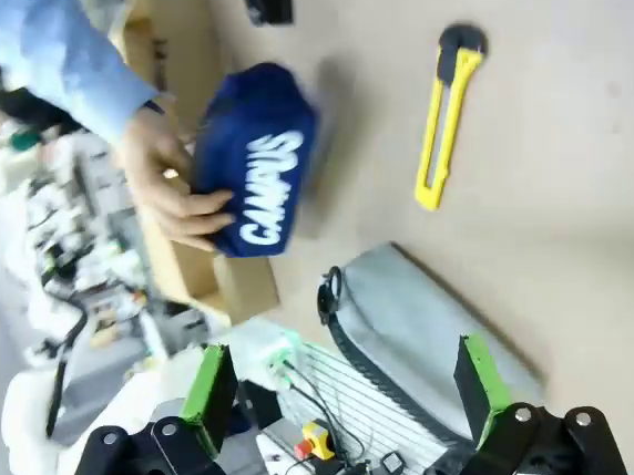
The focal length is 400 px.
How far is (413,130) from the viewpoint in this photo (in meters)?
0.314

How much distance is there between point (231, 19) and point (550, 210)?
0.431m

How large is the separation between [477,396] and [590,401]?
0.231 m

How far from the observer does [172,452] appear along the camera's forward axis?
84mm

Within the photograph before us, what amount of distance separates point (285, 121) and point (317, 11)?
0.436ft

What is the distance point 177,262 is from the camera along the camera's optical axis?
680mm

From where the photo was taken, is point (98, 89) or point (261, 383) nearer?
point (98, 89)

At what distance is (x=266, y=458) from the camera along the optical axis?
1.089 m

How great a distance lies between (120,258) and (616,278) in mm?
2374

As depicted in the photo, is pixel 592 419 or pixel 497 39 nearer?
pixel 592 419

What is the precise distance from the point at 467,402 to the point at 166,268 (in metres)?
0.703

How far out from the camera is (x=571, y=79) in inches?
7.98

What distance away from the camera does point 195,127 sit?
496mm

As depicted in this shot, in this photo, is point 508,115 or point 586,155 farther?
point 508,115

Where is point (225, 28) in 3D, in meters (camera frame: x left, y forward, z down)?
(0.120, 0.474, -0.275)

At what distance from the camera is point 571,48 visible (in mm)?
194

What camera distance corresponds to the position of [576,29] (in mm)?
186

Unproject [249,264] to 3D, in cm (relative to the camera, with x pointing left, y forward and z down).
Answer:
(9.4, 56.4, 3.7)

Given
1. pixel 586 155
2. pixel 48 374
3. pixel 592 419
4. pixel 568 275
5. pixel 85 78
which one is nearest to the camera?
pixel 592 419

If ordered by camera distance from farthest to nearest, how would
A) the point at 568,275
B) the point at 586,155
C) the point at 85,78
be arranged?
the point at 85,78, the point at 568,275, the point at 586,155

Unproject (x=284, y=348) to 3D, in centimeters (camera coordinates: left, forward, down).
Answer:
(7.5, 89.5, 25.2)

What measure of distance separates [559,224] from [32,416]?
1.006 meters

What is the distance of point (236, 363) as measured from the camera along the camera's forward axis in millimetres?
871
